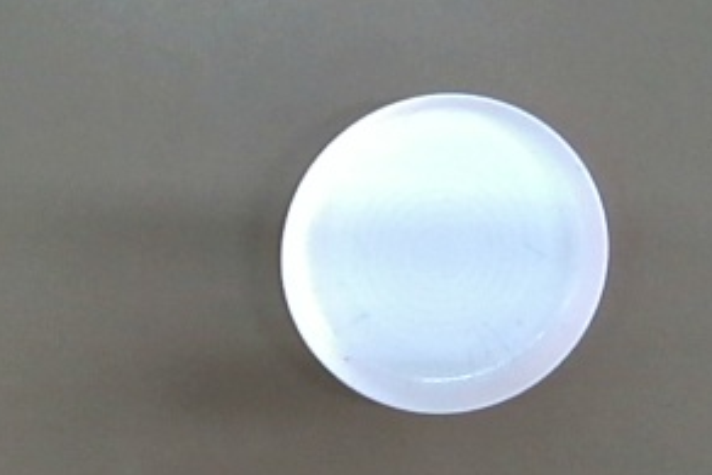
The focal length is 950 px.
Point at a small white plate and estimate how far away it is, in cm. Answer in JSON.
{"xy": [447, 222], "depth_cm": 54.4}
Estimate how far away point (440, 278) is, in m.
0.552
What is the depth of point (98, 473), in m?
0.583
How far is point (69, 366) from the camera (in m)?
0.567
